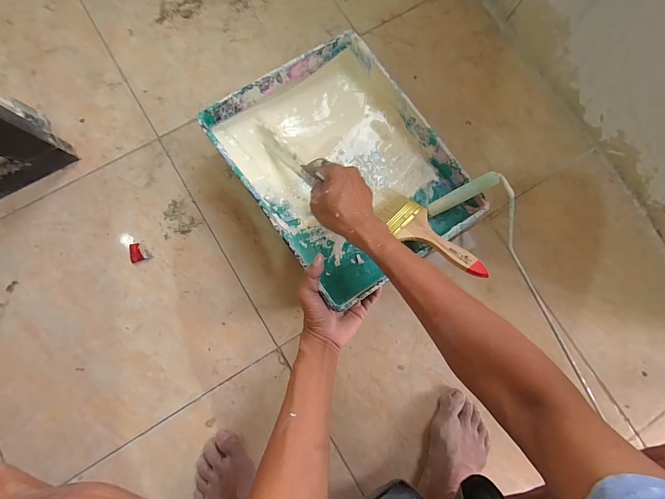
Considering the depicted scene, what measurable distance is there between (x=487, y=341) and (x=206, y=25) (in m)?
0.659

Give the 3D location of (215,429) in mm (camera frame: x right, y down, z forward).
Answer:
(-171, 262, 462)

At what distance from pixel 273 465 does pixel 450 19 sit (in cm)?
73.1

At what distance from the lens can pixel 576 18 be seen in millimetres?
472

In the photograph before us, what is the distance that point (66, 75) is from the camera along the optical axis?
0.529 m

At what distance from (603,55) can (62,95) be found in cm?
84.7

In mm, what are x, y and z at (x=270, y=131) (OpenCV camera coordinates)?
(-93, -178, 477)

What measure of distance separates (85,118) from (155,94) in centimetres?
11.7

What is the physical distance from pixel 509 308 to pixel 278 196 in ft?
1.332

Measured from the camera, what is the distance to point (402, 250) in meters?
0.340

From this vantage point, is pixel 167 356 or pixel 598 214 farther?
pixel 598 214

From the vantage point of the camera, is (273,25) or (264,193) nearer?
(264,193)

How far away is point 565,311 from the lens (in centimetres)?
51.0

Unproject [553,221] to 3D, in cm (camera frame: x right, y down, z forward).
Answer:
(36.7, -4.7, 52.6)

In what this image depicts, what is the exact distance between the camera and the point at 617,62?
454 mm

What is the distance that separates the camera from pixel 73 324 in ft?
1.550

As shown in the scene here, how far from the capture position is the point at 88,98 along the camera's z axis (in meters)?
0.526

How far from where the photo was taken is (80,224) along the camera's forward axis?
49.8cm

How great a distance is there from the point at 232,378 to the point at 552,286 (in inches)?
20.88

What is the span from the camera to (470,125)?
553 mm

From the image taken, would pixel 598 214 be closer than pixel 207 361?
No
